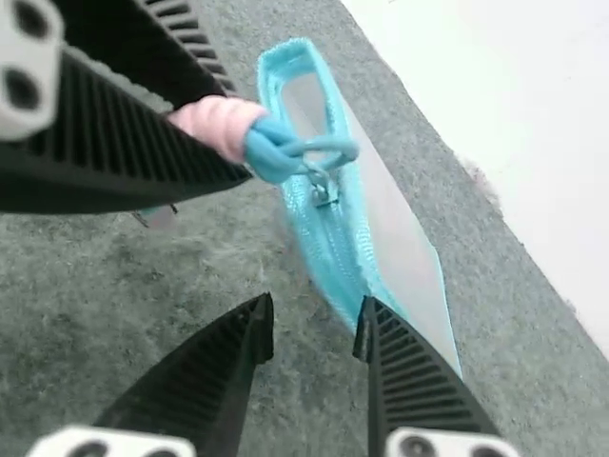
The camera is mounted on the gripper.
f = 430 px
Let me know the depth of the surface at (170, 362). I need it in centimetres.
approximately 9.7cm

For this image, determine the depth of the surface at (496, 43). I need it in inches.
approximately 16.7in

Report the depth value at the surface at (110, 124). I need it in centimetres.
approximately 8.0cm

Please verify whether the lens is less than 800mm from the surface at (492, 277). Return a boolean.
true

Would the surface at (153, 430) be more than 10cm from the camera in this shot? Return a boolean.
false

